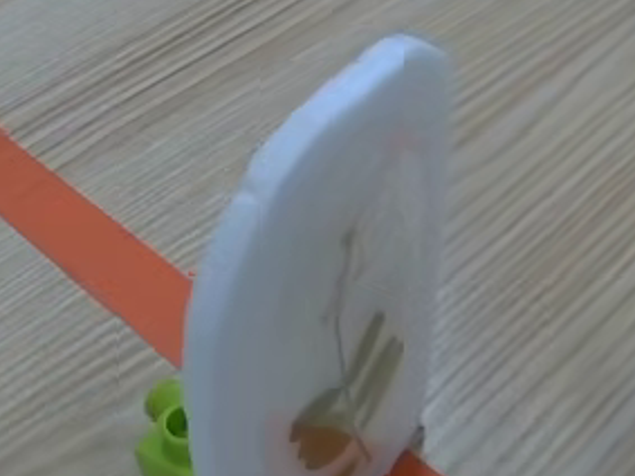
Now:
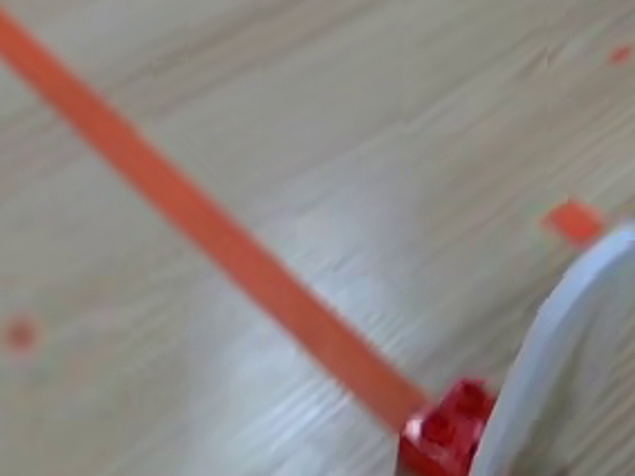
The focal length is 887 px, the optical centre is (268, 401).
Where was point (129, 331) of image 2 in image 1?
out of view
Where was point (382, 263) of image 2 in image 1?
[496, 363]
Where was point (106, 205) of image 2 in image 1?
[20, 303]
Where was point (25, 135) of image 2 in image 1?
out of view
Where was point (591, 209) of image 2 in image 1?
out of view
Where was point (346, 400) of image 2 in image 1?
out of view
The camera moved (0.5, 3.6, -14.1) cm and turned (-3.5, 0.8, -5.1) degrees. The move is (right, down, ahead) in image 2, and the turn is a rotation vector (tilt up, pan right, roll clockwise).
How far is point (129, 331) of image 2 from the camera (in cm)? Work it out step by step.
In image 1: out of view, so can't triangulate
Depth by eye ≈ 31.4 cm
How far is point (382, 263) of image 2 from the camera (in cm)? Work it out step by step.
In image 1: (496, 363)
Lens distortion: small
With the camera's turn undone = (496, 363) rotated by (3.5, -0.8, 5.1) degrees = (489, 329)
Shift in x = 489 - 382 = 107 px
Pixels from centre = 489 - 268 = 221 px
Depth = (focal length × move right - pixels from centre × move ahead) / shift = (887 × 0.5 - 221 × (-14.1)) / 107 = (443.5 - (-3116.1)) / 107 = 3559.6 / 107 = 33.3 cm
